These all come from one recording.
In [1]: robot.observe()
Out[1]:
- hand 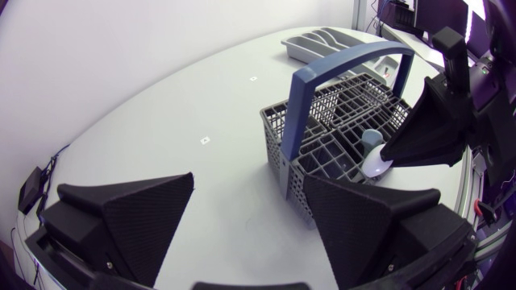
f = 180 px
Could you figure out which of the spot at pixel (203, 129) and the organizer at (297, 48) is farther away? the organizer at (297, 48)
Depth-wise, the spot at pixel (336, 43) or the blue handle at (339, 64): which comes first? the blue handle at (339, 64)
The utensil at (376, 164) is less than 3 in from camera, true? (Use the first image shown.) no
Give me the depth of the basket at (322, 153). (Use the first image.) roughly 7.1 in
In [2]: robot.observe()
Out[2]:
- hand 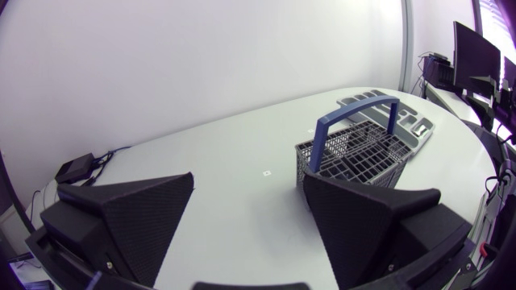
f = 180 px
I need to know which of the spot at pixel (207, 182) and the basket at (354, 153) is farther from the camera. the spot at pixel (207, 182)
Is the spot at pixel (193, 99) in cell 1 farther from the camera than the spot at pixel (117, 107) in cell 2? no
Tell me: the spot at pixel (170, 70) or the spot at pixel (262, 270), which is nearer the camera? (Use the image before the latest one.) the spot at pixel (262, 270)
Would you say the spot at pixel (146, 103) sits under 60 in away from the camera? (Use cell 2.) yes
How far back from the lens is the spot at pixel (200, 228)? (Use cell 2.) roughly 13.3 in
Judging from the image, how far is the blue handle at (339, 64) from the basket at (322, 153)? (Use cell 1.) roughly 3.8 in
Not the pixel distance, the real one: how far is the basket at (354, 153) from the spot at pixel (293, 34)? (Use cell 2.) roughly 23.8 in
